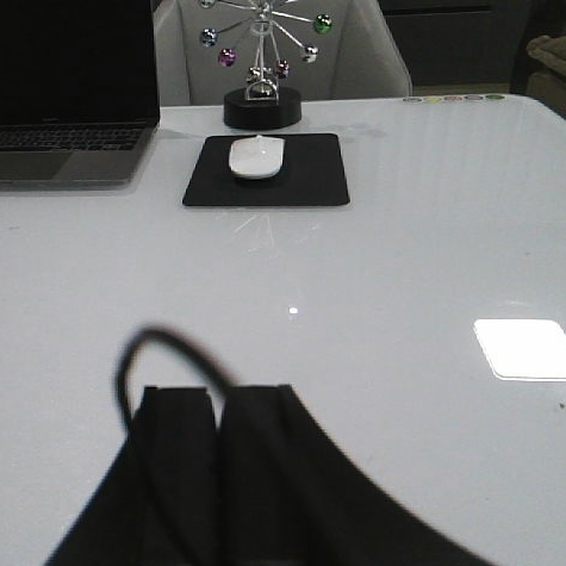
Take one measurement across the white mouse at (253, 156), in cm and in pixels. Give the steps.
Real size: about 5.6 cm
Edges: (229, 156), (281, 156)
Size in pixels = 281 - 229 = 52 px
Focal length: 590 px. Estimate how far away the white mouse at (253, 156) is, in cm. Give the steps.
Distance from the camera = focal length * real size / size in pixels = 590 * 5.6 / 52 = 63.5 cm
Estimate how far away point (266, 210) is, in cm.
56.3
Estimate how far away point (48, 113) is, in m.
0.807
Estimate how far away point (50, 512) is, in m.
0.290
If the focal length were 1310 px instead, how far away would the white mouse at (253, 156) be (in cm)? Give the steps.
Distance from the camera = focal length * real size / size in pixels = 1310 * 5.6 / 52 = 141.1 cm
